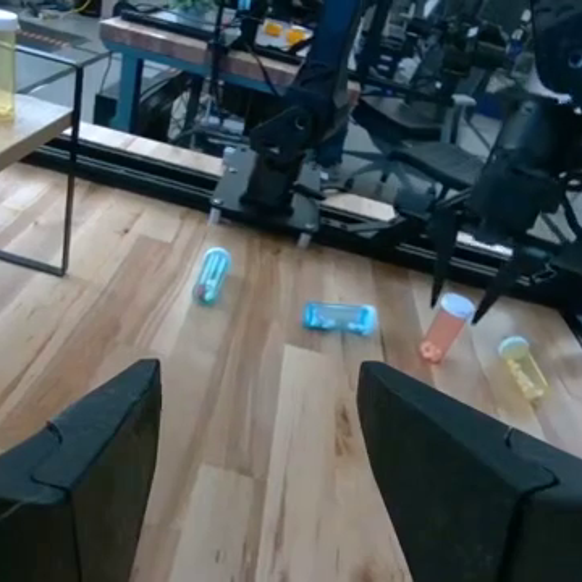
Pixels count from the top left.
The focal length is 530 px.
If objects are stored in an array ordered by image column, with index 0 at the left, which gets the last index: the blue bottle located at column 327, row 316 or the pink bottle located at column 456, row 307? the pink bottle
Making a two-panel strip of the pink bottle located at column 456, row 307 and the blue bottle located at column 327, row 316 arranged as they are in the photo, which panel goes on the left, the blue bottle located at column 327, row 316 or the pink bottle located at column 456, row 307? the blue bottle
